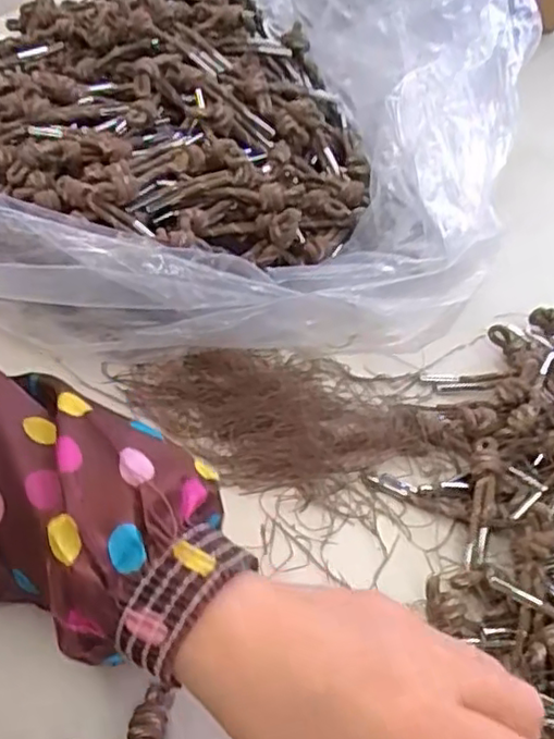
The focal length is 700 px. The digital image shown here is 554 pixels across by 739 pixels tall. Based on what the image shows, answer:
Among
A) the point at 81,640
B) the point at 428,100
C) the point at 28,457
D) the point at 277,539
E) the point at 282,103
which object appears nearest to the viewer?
the point at 81,640

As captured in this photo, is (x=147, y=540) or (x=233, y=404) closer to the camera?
(x=147, y=540)

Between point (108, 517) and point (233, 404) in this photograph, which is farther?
point (233, 404)

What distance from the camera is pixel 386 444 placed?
390 millimetres

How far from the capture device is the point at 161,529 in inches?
9.77

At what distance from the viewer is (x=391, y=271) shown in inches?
14.00

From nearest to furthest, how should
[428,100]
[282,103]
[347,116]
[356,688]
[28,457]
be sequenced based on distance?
[356,688]
[28,457]
[428,100]
[282,103]
[347,116]

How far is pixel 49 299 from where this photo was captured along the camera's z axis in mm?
385

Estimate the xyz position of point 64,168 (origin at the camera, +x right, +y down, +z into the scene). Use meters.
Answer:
(-0.138, -0.127, 0.454)

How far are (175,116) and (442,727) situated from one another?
16.99 inches

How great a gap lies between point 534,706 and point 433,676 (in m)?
0.04

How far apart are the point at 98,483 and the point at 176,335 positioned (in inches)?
5.67

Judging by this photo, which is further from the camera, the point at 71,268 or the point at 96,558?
the point at 71,268

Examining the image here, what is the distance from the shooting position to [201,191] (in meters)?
0.45

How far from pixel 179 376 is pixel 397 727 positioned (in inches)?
9.67

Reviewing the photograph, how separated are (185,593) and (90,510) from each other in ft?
0.15

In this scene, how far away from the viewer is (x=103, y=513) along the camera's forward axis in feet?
0.81

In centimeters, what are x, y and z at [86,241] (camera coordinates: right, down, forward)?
(-10.1, -6.6, 36.9)

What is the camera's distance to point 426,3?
560mm

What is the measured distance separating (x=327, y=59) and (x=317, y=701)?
0.51m

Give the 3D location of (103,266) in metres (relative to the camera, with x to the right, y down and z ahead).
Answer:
(-0.093, -0.054, 0.372)

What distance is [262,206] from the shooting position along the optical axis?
456mm

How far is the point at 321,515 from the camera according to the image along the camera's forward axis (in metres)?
0.37
